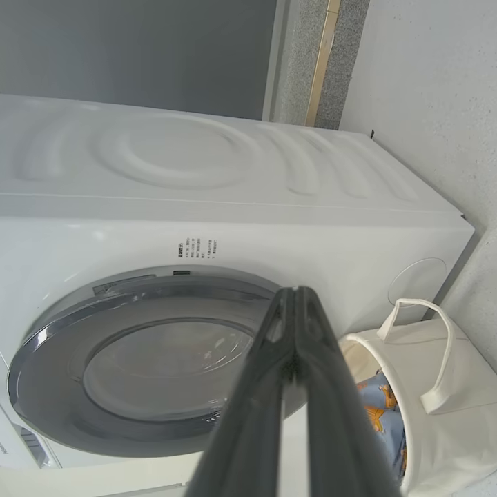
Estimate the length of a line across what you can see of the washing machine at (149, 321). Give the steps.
Physical span: about 67.1 cm
Edge pixels: (134, 457), (174, 112)
Span in the image = sqrt((174 - 134)^2 + (457 - 112)^2) = 347 px
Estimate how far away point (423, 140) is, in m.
0.751
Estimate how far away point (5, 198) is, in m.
0.374
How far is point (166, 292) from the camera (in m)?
0.424
